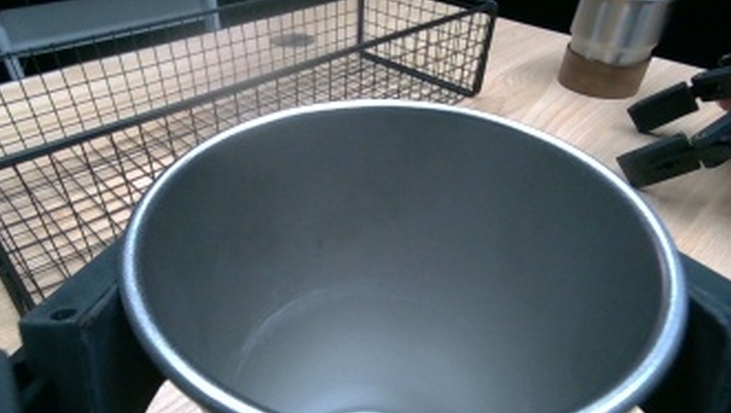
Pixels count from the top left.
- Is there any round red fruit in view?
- No, there is no round red fruit in view.
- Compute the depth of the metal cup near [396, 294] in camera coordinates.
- 12.7 centimeters
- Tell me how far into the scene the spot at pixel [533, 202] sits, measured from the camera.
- 9.8 centimeters
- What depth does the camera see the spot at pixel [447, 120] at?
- 10.4 centimeters
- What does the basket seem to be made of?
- Black metal wire
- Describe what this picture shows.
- A grey cup with a shiny rim is held up close between dark gripper fingers over a wooden table, with a black wire basket, a silver and brown cup and another dark gripper behind it.
